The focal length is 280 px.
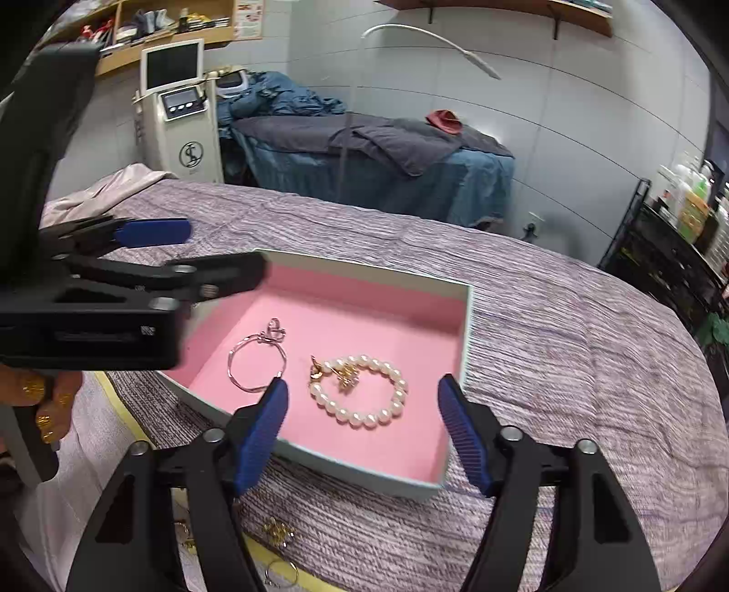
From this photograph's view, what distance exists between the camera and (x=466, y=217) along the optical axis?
2.646 ft

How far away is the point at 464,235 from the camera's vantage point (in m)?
0.35

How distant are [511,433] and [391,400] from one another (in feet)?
0.41

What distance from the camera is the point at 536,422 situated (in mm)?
165

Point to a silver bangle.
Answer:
(256,364)

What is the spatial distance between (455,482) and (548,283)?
0.805ft

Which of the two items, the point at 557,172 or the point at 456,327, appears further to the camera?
the point at 557,172

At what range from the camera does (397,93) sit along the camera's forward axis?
1.29m

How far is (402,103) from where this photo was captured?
131.0cm

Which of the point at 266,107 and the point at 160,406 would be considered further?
the point at 266,107

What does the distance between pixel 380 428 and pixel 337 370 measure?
56 millimetres

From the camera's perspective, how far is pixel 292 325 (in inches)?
9.61

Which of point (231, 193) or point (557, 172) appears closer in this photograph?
point (231, 193)

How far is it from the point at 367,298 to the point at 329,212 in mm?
221

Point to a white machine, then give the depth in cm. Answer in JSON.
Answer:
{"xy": [182, 119], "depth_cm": 89.0}

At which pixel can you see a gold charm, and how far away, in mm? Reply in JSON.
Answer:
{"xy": [347, 376], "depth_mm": 199}

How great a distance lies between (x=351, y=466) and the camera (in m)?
0.11

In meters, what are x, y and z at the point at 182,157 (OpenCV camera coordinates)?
(-0.894, -0.735, 1.019)

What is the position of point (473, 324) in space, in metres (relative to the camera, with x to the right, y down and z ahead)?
(0.099, 0.016, 0.240)

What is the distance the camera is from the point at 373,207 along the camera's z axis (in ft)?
2.77
